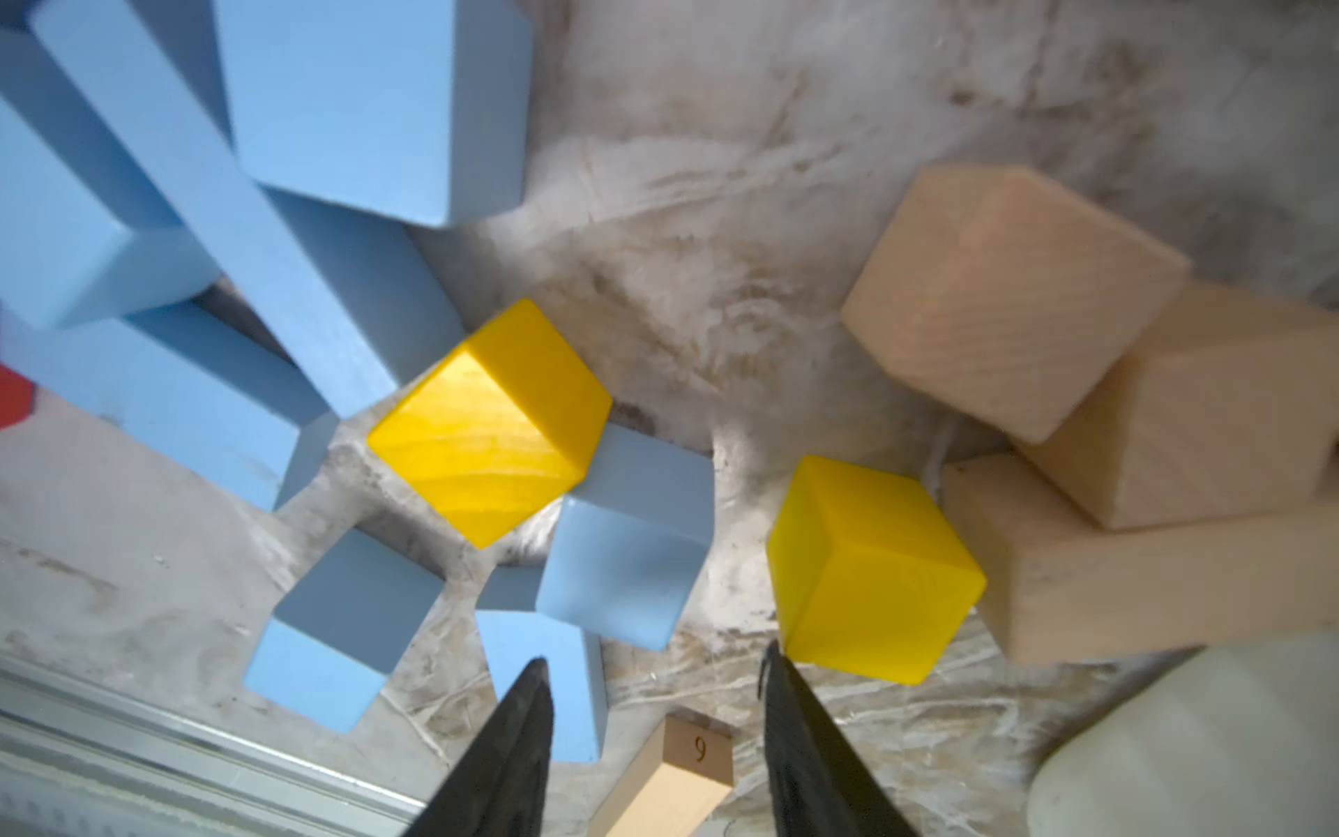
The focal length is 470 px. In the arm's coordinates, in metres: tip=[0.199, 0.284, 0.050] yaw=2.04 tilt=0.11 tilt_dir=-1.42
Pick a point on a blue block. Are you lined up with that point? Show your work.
Blue block: pixel (523, 635)
Spot straight below the gripper: (667, 650)
Offset right in the picture ~ -0.039 m
Offset up in the picture ~ -0.016 m (measured parallel to the ground, though from here the point appears above the landing spot)
Picture right, in the arm's axes = (cos(yaw), sin(yaw)) = (cos(2.04), sin(2.04)) = (-0.452, 0.892)
Picture up, in the arm's axes = (-sin(yaw), cos(yaw)) = (-0.892, -0.452)
Move = offset right * picture right + offset up * picture up = -0.039 * (-0.452, 0.892) + (-0.016) * (-0.892, -0.452) = (0.032, -0.028) m
Target = tip + move = (0.199, 0.284) + (0.032, -0.028) = (0.231, 0.256) m
Length of the move = sqrt(0.032**2 + (-0.028)**2) = 0.043 m
Lined up (within 0.02 m)? 0.043 >= 0.02, so no
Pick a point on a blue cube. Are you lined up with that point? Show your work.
Blue cube: pixel (346, 620)
Spot straight below the gripper: (667, 650)
Offset right in the picture ~ -0.079 m
Offset up in the picture ~ -0.006 m (measured parallel to the ground, though from here the point appears above the landing spot)
Picture right, in the arm's axes = (cos(yaw), sin(yaw)) = (cos(2.04), sin(2.04)) = (-0.452, 0.892)
Picture up, in the arm's axes = (-sin(yaw), cos(yaw)) = (-0.892, -0.452)
Move = offset right * picture right + offset up * picture up = -0.079 * (-0.452, 0.892) + (-0.006) * (-0.892, -0.452) = (0.041, -0.068) m
Target = tip + move = (0.199, 0.284) + (0.041, -0.068) = (0.240, 0.216) m
Length of the move = sqrt(0.041**2 + (-0.068)**2) = 0.079 m
Lined up (within 0.02 m)? 0.079 >= 0.02, so no
